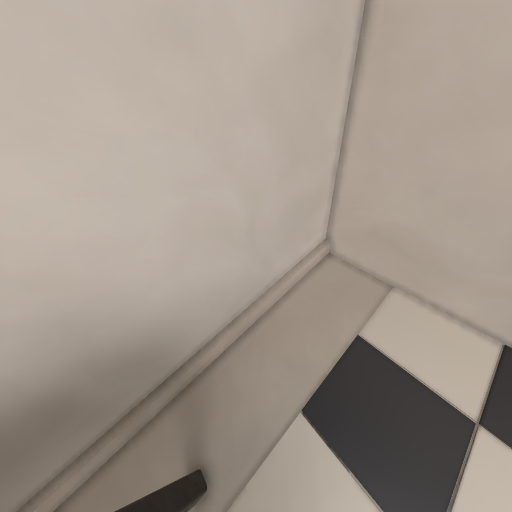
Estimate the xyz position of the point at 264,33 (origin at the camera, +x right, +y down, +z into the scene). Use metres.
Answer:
(0.018, -0.458, 0.370)

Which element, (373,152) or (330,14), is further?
(373,152)

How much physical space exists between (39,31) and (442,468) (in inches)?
49.76

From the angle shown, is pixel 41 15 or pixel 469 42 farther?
pixel 469 42

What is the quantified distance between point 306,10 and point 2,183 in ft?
2.178

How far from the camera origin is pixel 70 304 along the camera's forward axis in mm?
378

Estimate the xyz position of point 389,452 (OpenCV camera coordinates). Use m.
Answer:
(0.427, 0.629, 0.575)

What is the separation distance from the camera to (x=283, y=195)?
2.162 feet

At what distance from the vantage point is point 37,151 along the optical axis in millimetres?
257

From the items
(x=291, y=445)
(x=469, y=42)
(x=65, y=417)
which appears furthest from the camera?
(x=291, y=445)

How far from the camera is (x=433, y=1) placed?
1.364ft

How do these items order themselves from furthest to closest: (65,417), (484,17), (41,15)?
(65,417), (484,17), (41,15)

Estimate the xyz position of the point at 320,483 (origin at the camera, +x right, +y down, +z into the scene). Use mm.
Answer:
(199, 703, 556)

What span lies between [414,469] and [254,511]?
50.0cm

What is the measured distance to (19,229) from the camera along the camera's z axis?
0.282 metres

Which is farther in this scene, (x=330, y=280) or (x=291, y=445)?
(x=330, y=280)

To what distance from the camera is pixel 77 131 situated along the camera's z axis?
0.272 m

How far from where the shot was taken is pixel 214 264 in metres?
0.599

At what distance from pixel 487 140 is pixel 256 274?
2.581 feet

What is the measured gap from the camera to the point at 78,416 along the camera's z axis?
53.5cm

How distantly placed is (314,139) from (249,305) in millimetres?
744

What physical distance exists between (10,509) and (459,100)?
1.715 meters

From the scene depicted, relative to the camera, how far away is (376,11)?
48.4 cm
